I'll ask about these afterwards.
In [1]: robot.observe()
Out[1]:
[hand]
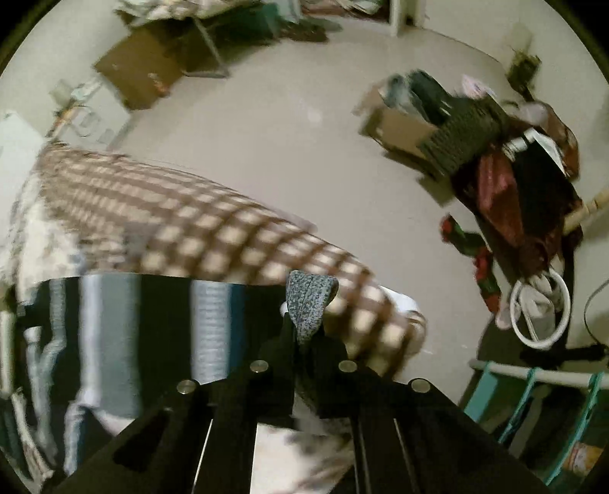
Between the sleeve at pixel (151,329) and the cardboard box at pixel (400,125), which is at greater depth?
The cardboard box.
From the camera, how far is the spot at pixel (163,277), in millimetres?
Approx. 187 mm.
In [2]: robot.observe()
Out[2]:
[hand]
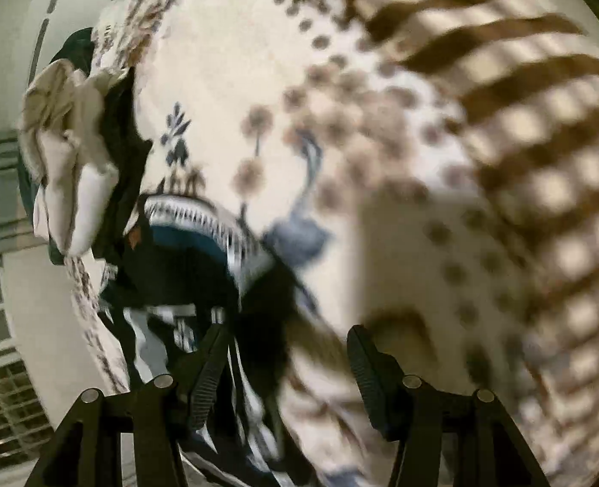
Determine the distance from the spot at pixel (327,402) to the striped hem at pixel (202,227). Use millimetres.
Approx. 178 mm.
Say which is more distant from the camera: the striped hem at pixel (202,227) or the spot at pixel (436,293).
The striped hem at pixel (202,227).
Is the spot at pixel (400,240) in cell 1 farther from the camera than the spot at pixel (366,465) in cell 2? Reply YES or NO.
YES.
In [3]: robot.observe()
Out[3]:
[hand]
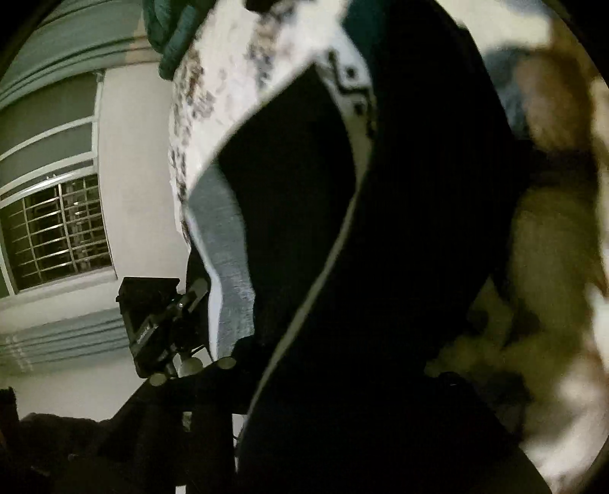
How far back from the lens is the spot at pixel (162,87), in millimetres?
Approx. 818 mm.
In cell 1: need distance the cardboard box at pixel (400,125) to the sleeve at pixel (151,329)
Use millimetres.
Approx. 721 mm.
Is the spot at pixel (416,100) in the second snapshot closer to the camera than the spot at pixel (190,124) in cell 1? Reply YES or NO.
YES.
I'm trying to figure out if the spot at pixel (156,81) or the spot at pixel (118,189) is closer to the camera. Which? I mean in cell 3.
The spot at pixel (156,81).
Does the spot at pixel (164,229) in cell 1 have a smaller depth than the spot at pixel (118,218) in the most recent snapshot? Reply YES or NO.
YES.
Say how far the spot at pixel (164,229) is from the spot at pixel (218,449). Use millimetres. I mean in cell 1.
Approx. 223 mm.
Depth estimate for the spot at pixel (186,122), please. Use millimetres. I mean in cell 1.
Approx. 845 mm.
